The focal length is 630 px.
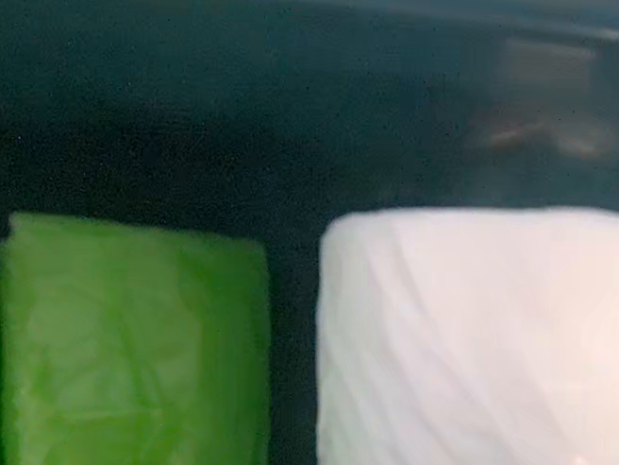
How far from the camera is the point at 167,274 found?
0.101m

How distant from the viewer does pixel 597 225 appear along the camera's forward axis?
2.22 inches

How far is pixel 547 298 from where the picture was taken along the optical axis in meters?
0.056

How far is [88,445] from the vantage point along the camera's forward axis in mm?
100

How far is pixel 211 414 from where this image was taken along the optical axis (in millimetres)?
102

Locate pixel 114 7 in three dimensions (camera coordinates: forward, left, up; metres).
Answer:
(0.077, 0.019, 0.021)

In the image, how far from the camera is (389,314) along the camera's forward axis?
0.062 meters

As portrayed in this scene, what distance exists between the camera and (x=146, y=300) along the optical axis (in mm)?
100

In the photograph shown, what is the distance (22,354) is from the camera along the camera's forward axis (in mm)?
101

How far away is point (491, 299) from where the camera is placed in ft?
0.189

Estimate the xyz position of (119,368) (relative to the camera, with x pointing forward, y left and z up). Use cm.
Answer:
(10.0, 2.6, -1.9)

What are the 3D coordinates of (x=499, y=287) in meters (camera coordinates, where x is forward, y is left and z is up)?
(0.057, -0.018, -0.005)
